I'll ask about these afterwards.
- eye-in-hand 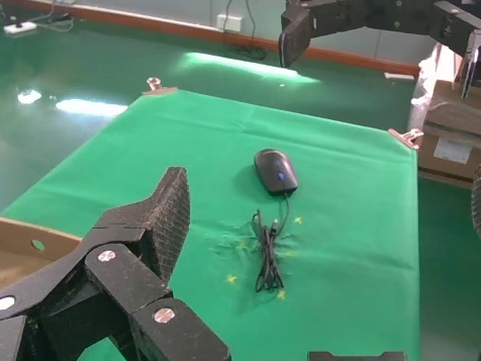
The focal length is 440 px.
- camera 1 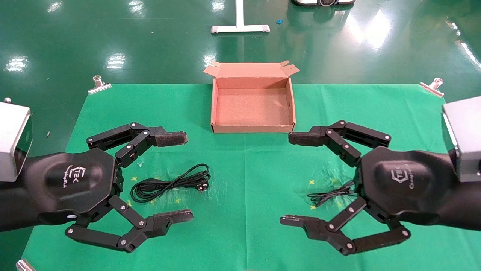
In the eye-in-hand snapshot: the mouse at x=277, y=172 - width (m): 0.055
